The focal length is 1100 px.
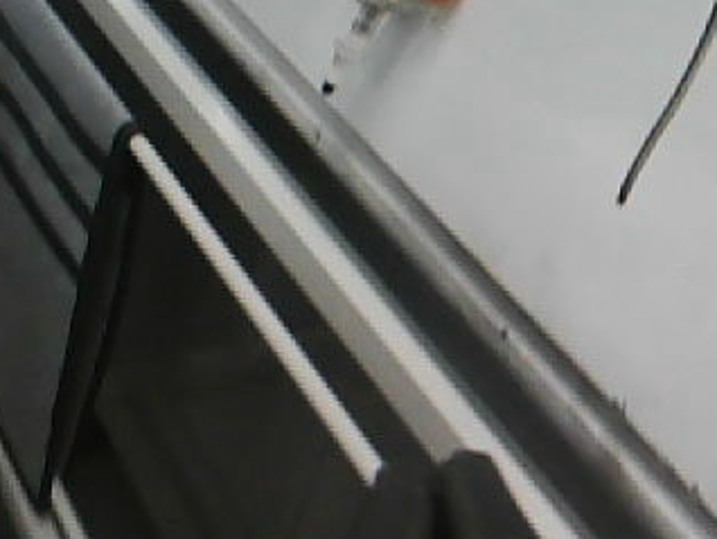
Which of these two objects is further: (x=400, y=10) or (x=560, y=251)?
(x=400, y=10)

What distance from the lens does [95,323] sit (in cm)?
68.2

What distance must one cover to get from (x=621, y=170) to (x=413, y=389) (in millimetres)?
127

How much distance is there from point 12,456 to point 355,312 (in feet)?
1.494

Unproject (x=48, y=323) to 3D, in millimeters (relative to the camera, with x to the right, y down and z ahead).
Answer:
(-193, 33, 712)

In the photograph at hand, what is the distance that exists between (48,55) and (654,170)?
46.0cm

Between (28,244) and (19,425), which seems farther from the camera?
(19,425)

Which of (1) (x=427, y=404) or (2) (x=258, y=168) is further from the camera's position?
(2) (x=258, y=168)

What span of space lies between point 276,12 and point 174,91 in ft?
0.315

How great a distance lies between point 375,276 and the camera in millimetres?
438

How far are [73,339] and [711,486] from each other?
1.540ft

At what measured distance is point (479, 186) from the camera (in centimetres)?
37.3

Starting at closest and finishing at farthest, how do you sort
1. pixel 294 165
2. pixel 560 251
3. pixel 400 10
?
pixel 560 251, pixel 400 10, pixel 294 165

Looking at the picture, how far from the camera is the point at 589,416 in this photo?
0.339 metres

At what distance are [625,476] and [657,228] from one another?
0.076 meters

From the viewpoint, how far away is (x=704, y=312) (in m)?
0.302

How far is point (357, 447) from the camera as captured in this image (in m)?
0.452

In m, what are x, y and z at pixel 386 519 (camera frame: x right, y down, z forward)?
(0.003, 0.022, 0.097)

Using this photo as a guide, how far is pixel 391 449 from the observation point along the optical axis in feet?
1.436

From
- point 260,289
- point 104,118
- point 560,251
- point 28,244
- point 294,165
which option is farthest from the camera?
point 28,244

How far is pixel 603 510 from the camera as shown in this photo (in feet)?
1.129

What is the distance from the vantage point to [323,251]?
0.456 meters

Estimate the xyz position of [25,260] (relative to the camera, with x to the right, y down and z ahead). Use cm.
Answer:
(-21.3, -0.6, 73.3)
